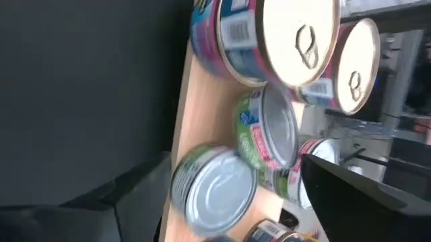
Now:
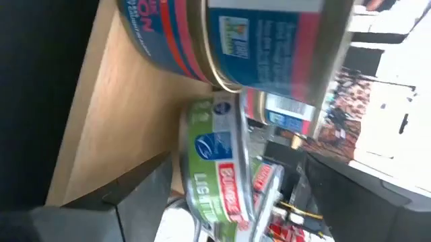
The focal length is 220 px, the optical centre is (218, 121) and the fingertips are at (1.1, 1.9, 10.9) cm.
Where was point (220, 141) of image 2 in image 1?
[252, 113]
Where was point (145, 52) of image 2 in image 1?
[211, 70]
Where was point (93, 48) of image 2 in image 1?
[186, 74]
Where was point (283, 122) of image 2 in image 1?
[317, 102]
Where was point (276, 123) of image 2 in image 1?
[313, 103]
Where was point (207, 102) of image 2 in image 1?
[248, 93]
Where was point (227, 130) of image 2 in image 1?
[256, 106]
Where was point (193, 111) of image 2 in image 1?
[239, 99]
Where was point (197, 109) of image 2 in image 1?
[242, 97]
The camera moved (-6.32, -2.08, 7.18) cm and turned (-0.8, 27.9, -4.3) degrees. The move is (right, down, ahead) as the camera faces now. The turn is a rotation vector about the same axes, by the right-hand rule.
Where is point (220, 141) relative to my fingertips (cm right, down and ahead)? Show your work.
In image 1: (252, 113)
Lens distortion: small
Without the rotation = (252, 113) rotated by (0.8, -27.9, 4.3) degrees = (143, 108)
Shift in x = 143 - 220 = -77 px
Pixels from centre = 143 - 218 = -75 px
Depth = (focal length * move right - pixels from centre * move ahead) / shift = (220 * (-6.32) - (-75) * 7.18) / (-77) = (-1390.4 - (-538.5)) / (-77) = -851.9 / (-77) = 11.1 cm
Right of the camera = (x - centre x) * depth / focal length = (220 - 218) * 11.1 / 220 = 0.1 cm
Down from the camera = (y - centre y) * depth / focal length = (141 - 121) * 11.1 / 220 = 1.0 cm
From the fingertips = (right, down, depth) - fingertips = (0.1, 1.0, 11.1) - (1.1, 1.9, 10.9) = (-1.0, -0.9, 0.2) cm
If I closed now, would that point be between the fingertips? yes
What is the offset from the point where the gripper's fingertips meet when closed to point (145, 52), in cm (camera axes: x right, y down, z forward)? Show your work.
In image 1: (211, 70)
Lens distortion: small
Without the rotation = (211, 70) rotated by (0.8, -27.9, 4.3) degrees = (97, 54)
Shift in x = 97 - 145 = -48 px
Pixels from centre = 97 - 218 = -121 px
Depth = (focal length * move right - pixels from centre * move ahead) / shift = (220 * (-6.32) - (-121) * 7.18) / (-48) = (-1390.4 - (-868.78)) / (-48) = -521.62 / (-48) = 10.9 cm
Right of the camera = (x - centre x) * depth / focal length = (145 - 218) * 10.9 / 220 = -3.6 cm
Down from the camera = (y - centre y) * depth / focal length = (52 - 121) * 10.9 / 220 = -3.4 cm
From the fingertips = (right, down, depth) - fingertips = (-3.6, -3.4, 10.9) - (1.1, 1.9, 10.9) = (-4.7, -5.3, 0.0) cm
If I closed now, would that point be between the fingertips? no
